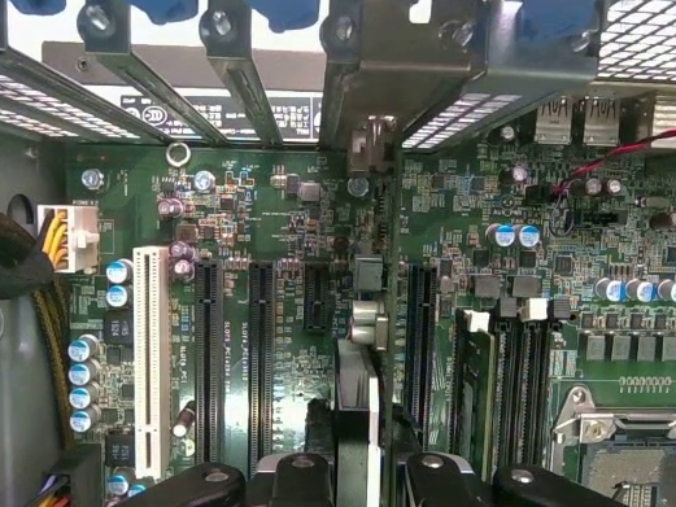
The distance between the lens and the surface at (210, 428) is 19.8 cm.
In this photo, of the surface at (344, 454) and the surface at (603, 248), the more distant one is the surface at (603, 248).
From where the picture was taken, the surface at (72, 320) is about 19.4 cm away.
The surface at (74, 412) has a depth from the camera of 18.9 cm.
distance from the surface at (603, 248) to the surface at (74, 412) is roughly 21.5 cm
From the surface at (275, 317) to the surface at (210, 428) it is 5.1 cm.
